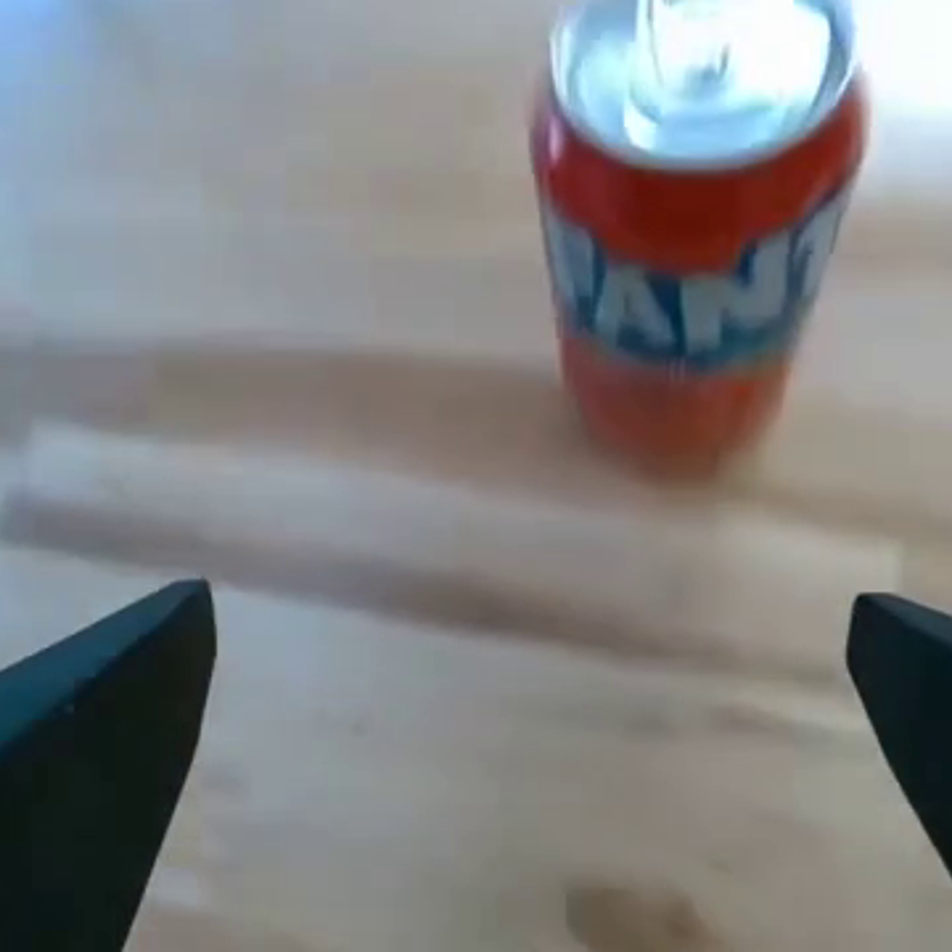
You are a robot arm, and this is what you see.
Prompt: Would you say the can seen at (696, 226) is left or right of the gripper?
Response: right

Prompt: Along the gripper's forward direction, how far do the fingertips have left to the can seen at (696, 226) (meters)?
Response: 0.06

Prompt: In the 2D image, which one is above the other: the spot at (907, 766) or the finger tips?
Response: the finger tips

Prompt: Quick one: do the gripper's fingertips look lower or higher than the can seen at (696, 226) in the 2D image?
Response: lower

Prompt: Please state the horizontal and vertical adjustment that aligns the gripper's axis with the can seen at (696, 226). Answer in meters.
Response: 0.03 right, then 0.04 up

